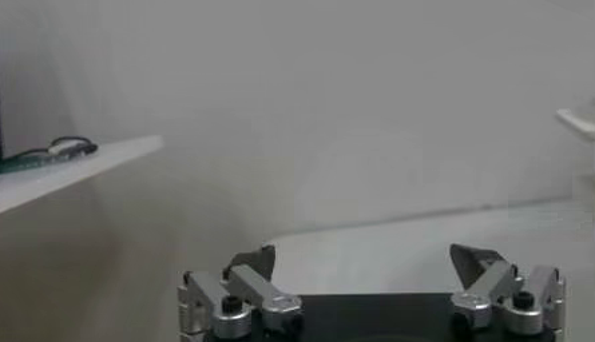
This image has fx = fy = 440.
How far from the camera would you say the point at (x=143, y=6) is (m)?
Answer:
Roughly 0.706 m.
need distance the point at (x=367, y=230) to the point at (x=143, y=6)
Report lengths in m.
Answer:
Roughly 0.497 m.
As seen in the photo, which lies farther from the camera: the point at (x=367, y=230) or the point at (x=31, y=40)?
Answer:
The point at (x=31, y=40).
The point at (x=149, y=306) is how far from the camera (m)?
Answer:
Roughly 0.867 m.
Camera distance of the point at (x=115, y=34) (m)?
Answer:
Roughly 0.733 m.
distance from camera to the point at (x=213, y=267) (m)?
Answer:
Roughly 0.805 m.
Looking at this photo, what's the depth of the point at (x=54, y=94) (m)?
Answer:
Roughly 0.796 m.
